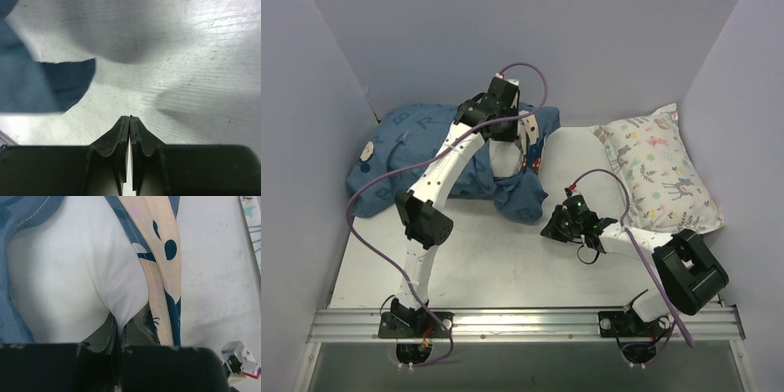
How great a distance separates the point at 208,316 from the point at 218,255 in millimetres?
156

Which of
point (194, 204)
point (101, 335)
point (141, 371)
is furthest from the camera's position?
point (194, 204)

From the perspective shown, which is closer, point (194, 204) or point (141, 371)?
point (141, 371)

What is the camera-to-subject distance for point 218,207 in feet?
1.261

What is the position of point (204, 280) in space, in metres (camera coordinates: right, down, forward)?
(0.189, -0.037, 0.401)

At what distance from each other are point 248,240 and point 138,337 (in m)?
0.465

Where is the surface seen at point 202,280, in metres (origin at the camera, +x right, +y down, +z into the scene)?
(0.184, -0.035, 0.400)

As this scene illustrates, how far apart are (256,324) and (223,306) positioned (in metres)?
0.118

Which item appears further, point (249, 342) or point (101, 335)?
point (249, 342)

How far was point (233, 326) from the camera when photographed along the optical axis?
0.428 meters

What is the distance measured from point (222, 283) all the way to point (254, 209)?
0.180 metres

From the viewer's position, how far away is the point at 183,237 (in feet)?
1.248

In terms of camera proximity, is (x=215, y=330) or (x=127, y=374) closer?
(x=127, y=374)

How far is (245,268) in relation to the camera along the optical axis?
1.351ft

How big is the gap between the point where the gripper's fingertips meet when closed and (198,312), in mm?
319

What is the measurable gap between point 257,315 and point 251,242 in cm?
19.8

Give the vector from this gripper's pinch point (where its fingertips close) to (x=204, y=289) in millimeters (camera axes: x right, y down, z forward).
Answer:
(195, -30, 255)

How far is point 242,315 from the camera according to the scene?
0.427m

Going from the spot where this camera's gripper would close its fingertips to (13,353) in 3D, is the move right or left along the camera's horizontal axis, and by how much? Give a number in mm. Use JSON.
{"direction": "left", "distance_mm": 18}

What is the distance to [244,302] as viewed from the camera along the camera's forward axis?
42.3cm

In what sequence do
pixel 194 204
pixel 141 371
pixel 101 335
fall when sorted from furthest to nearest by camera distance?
pixel 194 204, pixel 101 335, pixel 141 371

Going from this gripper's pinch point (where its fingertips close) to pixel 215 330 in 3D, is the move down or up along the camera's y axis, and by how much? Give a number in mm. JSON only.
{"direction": "down", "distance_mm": 78}

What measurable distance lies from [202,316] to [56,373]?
0.436 m

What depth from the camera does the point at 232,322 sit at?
1.398 ft

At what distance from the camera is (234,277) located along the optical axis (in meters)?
0.411

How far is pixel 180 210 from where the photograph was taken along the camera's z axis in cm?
37.3

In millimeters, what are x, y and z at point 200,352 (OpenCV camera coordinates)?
(14, 12, 32)
